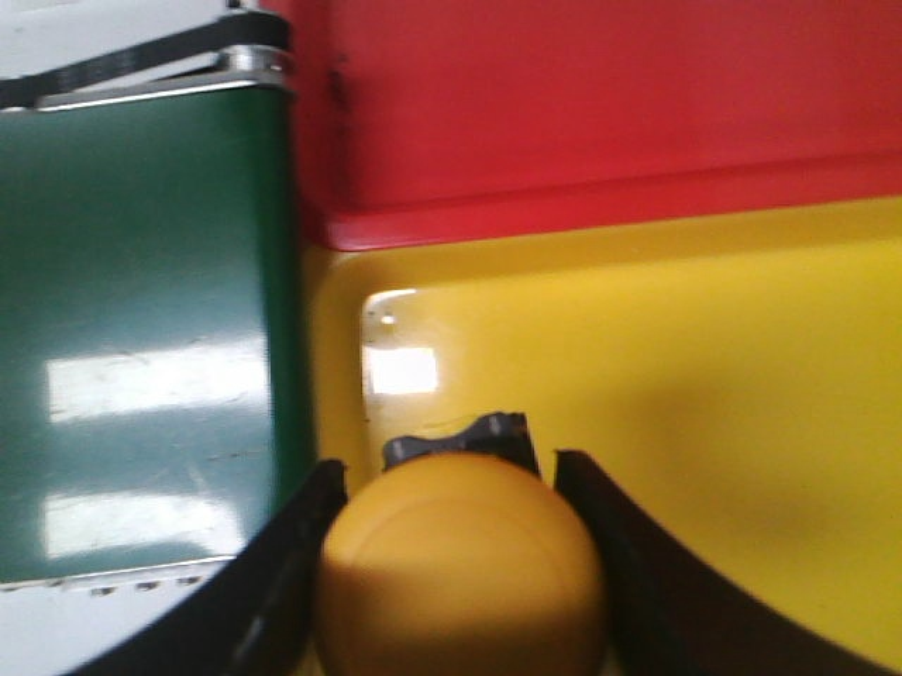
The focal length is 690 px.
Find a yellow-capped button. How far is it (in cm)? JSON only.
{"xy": [462, 569], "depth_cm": 8.1}
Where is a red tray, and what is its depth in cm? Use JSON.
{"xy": [608, 113], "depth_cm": 29.1}
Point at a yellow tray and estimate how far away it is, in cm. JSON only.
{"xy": [705, 395], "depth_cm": 28.1}
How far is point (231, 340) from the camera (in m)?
0.22
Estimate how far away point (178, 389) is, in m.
0.22
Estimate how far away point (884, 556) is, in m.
0.27
